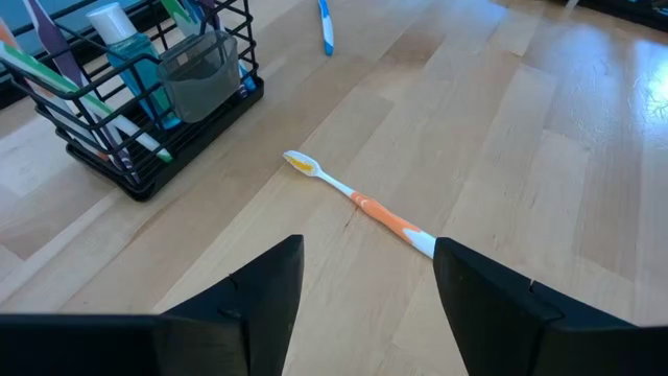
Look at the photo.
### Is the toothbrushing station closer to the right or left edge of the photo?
Left

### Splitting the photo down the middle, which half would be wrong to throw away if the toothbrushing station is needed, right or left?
Left

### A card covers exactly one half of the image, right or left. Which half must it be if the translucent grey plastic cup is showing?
Right

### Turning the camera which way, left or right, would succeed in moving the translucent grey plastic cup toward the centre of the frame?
Left

